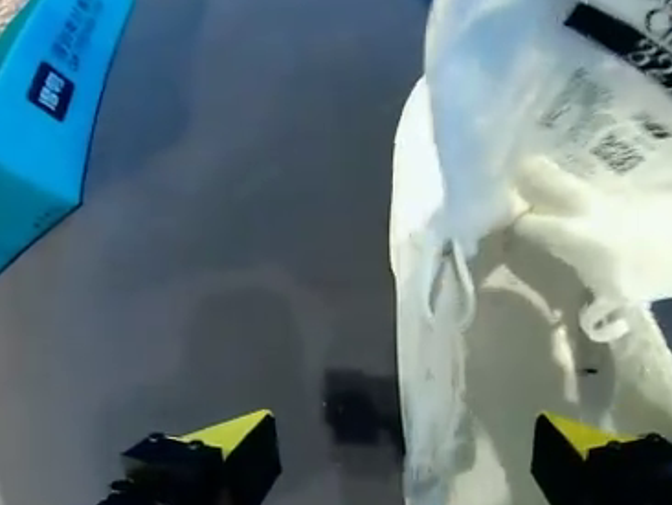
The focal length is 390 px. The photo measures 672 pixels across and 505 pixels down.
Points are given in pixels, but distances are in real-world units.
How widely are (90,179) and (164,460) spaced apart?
1.135ft

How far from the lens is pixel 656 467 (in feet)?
0.16

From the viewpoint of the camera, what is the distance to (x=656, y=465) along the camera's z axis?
0.05 metres

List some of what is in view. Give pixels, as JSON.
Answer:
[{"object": "tongue", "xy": [650, 133]}]

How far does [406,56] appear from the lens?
239 millimetres

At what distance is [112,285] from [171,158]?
4.26 inches

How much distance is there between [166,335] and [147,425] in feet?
0.22

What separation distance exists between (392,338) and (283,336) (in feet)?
0.20

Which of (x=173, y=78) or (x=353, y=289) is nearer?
(x=353, y=289)

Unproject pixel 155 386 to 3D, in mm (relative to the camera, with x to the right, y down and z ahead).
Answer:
(-127, 88, 235)

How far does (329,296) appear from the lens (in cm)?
20.9

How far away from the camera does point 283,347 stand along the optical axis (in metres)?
0.21

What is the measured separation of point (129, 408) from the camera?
9.41 inches

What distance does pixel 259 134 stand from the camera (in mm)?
258

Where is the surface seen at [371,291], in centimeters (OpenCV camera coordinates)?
(1.9, 2.0, 20.3)

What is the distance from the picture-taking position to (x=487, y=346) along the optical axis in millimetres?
155

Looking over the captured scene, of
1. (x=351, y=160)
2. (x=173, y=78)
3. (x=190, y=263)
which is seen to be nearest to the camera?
(x=351, y=160)

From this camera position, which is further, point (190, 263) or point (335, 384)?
point (190, 263)
